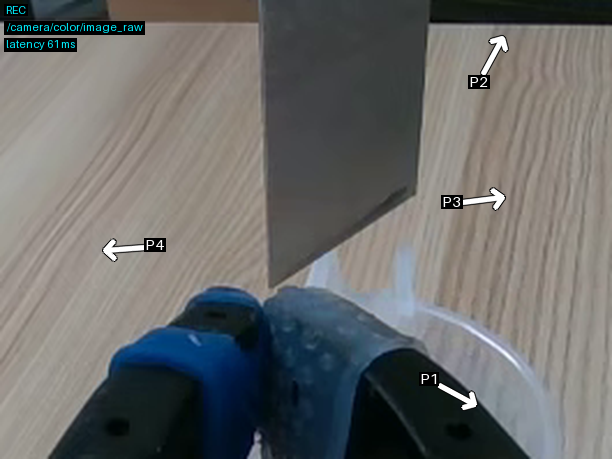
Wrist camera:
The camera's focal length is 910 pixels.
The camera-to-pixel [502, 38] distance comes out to 0.580m.
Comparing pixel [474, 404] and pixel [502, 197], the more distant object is pixel [502, 197].
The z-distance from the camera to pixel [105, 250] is 0.421m.
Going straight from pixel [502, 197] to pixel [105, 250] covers 0.185m.
